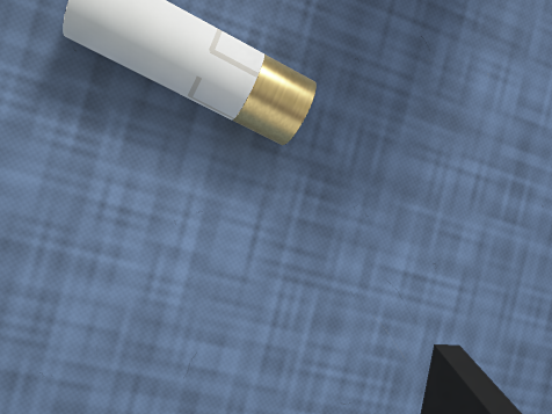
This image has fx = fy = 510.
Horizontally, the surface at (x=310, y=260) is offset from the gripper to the right.
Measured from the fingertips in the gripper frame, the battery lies 0.005m left, 0.059m up and 0.066m forward.
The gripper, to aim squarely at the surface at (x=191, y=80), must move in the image up.
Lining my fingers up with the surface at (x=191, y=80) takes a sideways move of 0.004m left.
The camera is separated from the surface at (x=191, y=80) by 0.140m.
